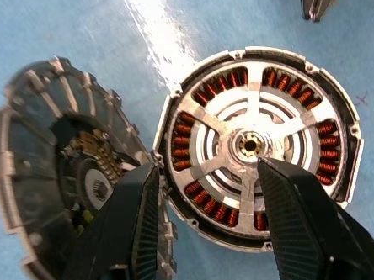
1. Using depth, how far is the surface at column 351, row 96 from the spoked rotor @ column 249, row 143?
2.7 inches
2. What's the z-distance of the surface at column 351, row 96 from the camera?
7.1 inches
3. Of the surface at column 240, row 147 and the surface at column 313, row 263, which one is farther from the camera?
The surface at column 240, row 147
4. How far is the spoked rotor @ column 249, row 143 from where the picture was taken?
6.1 inches
